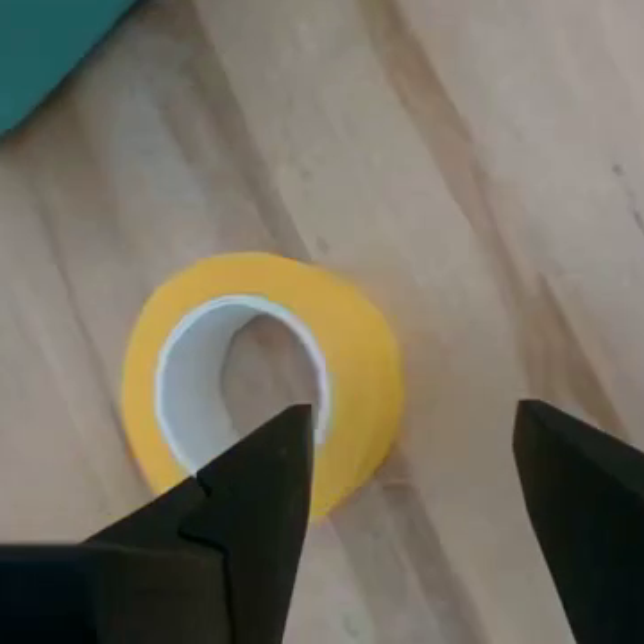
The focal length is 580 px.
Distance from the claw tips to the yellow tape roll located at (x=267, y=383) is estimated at fifty millimetres.
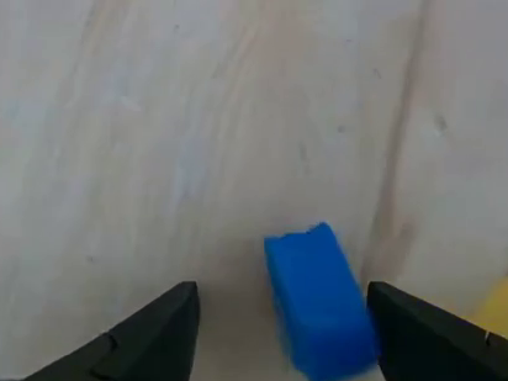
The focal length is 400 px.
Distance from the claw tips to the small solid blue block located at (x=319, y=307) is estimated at eighteen millimetres.
